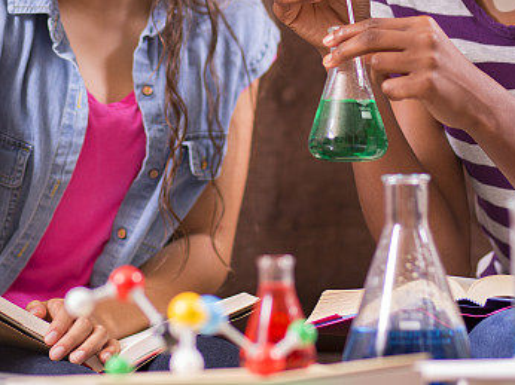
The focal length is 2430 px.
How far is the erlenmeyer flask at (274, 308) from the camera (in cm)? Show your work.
Endpoints: (284, 254), (277, 373)
Physical size: about 7.3 cm
Size in the image = sqrt((284 - 277)^2 + (373 - 254)^2) = 119 px
Distance = focal length * physical size / size in the image = 2430 * 7.3 / 119 = 149.1 cm
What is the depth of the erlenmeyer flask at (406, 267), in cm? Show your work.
Endpoints: (406, 174), (406, 354)
Physical size: about 11.6 cm
Size in the image = 354 - 174 = 180 px
Distance = focal length * physical size / size in the image = 2430 * 11.6 / 180 = 156.6 cm
